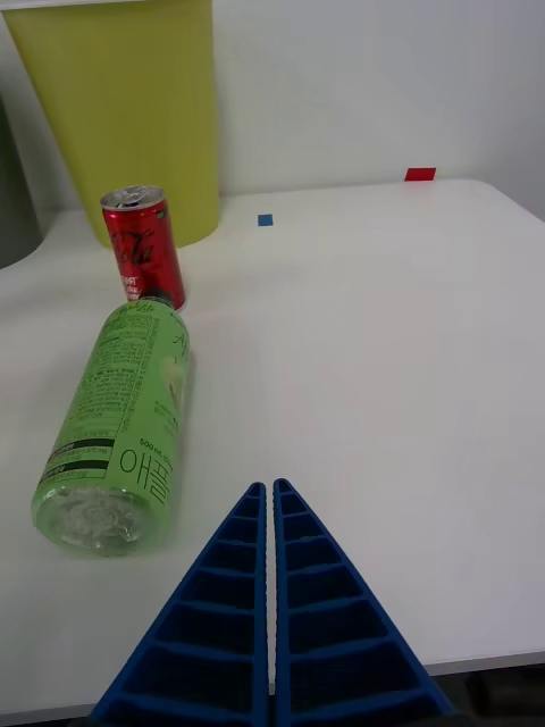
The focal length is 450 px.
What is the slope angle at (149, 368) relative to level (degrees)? approx. 34 deg
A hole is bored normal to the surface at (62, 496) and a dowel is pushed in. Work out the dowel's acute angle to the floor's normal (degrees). approx. 85 deg
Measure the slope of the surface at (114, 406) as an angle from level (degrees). approx. 11 deg
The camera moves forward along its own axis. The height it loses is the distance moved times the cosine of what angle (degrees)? approx. 50 deg
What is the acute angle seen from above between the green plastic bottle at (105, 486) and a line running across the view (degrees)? approx. 89 deg
